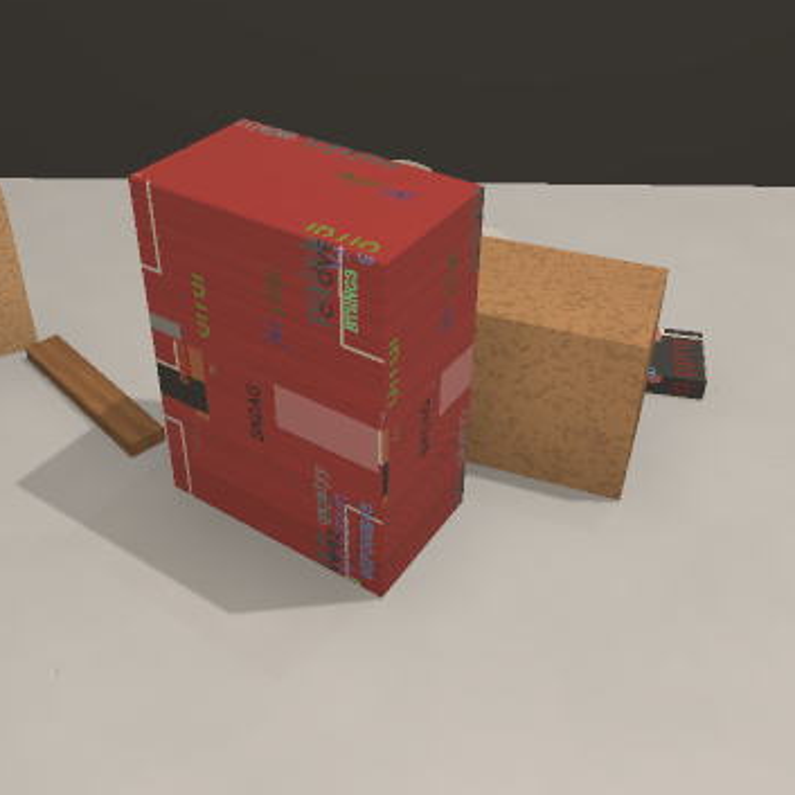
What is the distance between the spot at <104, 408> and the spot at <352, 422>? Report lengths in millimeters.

160

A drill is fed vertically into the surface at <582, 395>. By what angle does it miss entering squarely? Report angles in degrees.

90

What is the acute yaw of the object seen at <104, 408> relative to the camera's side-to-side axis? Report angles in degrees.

46

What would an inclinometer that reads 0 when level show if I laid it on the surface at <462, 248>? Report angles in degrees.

90

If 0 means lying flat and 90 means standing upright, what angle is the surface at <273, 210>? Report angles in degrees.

1

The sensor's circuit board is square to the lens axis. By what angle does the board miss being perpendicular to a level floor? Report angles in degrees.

39

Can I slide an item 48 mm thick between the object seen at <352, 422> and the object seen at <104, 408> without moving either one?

no

